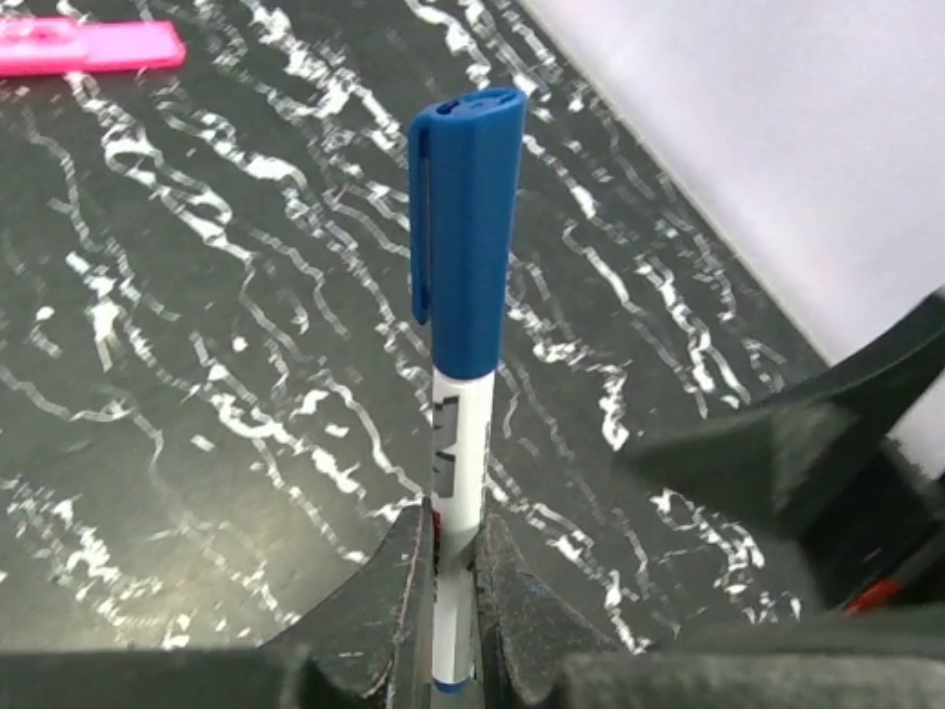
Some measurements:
How long is it, the blue cap at (466,140)?
1: 2.6 cm 2: 3.9 cm 3: 8.9 cm 4: 5.9 cm
2: 3.9 cm

What depth does the camera see the blue cap at (466,140) at?
1: 8.8 cm 2: 5.0 cm
1: 8.8 cm

gripper aperture needed for the blue cap at (466,140)?
1.4 cm

